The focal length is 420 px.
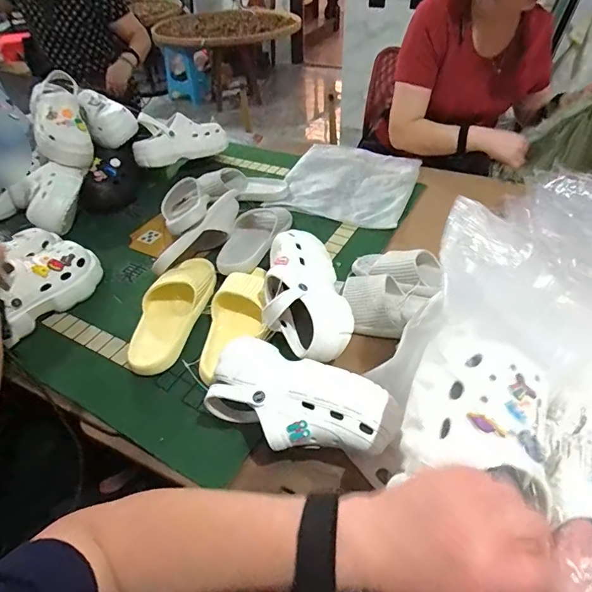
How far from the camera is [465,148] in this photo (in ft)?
3.386

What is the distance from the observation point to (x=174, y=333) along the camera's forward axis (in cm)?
68.3

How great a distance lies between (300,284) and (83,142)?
668 millimetres

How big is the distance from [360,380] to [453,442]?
166 mm

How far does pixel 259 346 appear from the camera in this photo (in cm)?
54.7

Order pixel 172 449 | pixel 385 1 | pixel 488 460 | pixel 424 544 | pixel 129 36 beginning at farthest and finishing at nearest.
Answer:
pixel 385 1 > pixel 129 36 > pixel 172 449 > pixel 488 460 > pixel 424 544

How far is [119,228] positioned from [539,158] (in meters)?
1.088

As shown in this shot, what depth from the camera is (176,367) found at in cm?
65.2

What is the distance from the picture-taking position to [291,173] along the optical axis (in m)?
1.070

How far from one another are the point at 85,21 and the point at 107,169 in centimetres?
98.9

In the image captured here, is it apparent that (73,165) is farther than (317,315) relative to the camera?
Yes

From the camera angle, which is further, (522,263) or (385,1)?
(385,1)

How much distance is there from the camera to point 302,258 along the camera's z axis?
2.252 feet

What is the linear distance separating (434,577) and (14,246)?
84.0 centimetres

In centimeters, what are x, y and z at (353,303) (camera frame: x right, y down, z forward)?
(9.5, 1.3, 69.3)

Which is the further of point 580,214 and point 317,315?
point 580,214

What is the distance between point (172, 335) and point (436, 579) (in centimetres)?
52.0

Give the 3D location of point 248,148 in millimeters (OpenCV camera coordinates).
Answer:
(-139, -436, 1240)

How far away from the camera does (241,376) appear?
536 millimetres

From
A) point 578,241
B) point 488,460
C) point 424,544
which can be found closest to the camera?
point 424,544

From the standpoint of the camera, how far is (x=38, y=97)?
958 mm

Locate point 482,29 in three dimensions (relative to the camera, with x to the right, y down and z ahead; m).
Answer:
(0.426, -0.608, 0.959)

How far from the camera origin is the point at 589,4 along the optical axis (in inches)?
65.51
